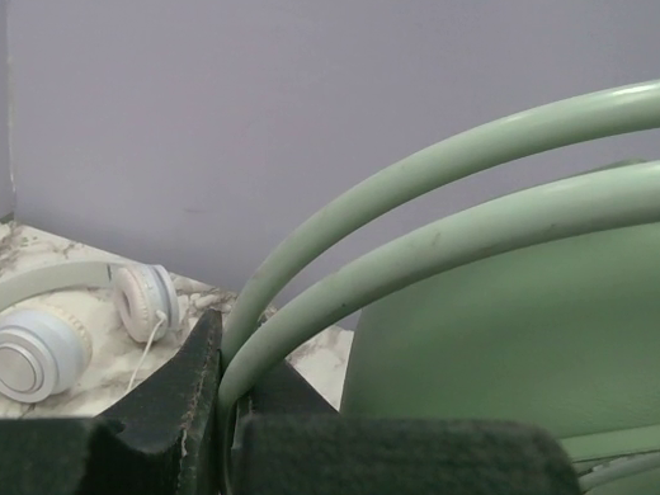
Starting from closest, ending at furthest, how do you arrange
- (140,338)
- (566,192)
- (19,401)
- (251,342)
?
(566,192), (251,342), (19,401), (140,338)

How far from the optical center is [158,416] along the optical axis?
7.5 cm

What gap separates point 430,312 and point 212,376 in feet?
0.130

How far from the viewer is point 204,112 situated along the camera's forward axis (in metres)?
0.625

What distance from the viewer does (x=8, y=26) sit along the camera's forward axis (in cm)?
62.0

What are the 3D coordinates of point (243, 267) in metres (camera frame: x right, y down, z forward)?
(-0.112, 0.025, 0.693)

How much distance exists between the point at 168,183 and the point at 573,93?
45.3cm

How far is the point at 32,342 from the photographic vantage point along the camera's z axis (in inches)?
15.92

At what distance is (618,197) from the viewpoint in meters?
0.068

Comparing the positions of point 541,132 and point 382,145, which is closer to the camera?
point 541,132

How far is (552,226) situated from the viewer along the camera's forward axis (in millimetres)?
69

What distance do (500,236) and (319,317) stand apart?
2.7 centimetres

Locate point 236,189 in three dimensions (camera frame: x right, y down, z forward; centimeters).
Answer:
(-11.4, -6.9, 65.6)

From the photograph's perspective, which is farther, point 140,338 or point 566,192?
point 140,338

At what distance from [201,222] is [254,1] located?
26.5 centimetres

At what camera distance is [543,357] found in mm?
84

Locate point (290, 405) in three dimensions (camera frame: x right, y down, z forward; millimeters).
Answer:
(-6, 24, 83)

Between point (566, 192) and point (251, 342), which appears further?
point (251, 342)

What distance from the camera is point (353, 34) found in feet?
1.866

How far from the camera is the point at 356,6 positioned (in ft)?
1.830

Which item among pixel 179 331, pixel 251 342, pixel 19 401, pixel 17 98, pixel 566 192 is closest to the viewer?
pixel 566 192

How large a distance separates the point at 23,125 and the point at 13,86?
1.91 inches

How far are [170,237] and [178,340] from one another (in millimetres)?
180
